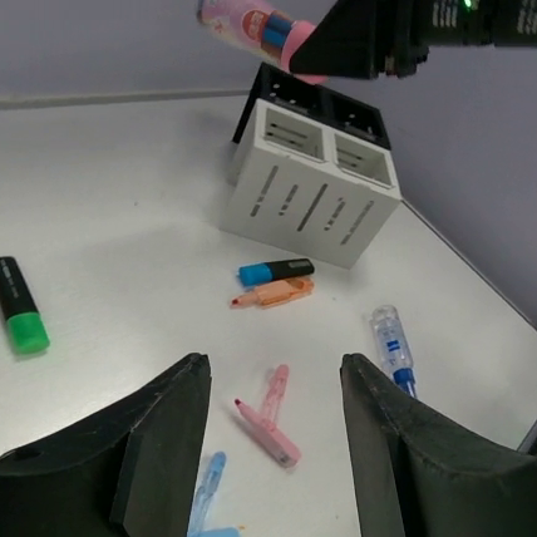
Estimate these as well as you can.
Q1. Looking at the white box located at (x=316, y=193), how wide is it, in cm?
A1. 21.8 cm.

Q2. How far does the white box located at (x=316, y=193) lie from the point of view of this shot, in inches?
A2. 22.5 in.

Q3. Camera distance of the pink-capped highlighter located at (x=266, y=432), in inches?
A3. 17.4 in.

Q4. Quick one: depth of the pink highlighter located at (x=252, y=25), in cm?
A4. 40.4 cm.

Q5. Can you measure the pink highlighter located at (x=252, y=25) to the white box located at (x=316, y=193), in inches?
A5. 8.0 in.

